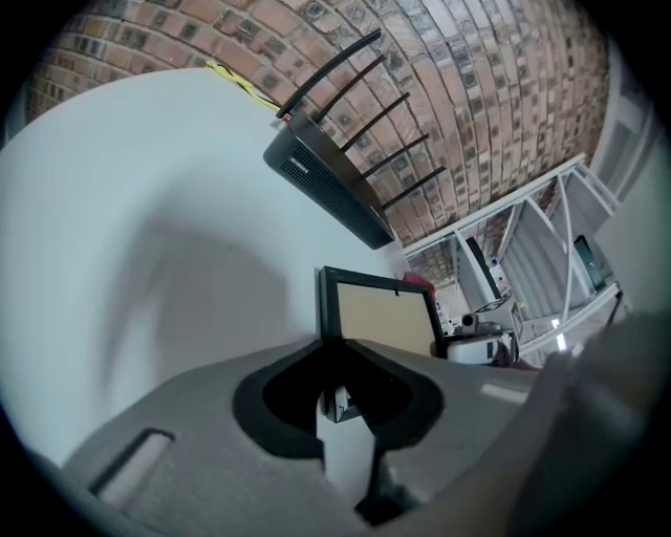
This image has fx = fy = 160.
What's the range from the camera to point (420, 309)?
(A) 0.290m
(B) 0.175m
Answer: (B)
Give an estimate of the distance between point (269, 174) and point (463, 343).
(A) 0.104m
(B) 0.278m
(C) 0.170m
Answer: (B)
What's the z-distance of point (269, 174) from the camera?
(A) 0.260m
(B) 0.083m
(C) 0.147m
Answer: (C)
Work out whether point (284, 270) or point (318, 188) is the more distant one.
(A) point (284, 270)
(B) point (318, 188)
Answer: (B)
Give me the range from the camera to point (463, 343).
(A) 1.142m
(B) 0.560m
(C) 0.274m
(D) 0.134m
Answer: (D)
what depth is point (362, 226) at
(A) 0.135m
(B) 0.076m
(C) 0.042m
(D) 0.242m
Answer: (D)
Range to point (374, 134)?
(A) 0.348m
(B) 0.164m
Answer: (A)
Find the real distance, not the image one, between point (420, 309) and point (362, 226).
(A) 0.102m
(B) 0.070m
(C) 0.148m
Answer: (C)
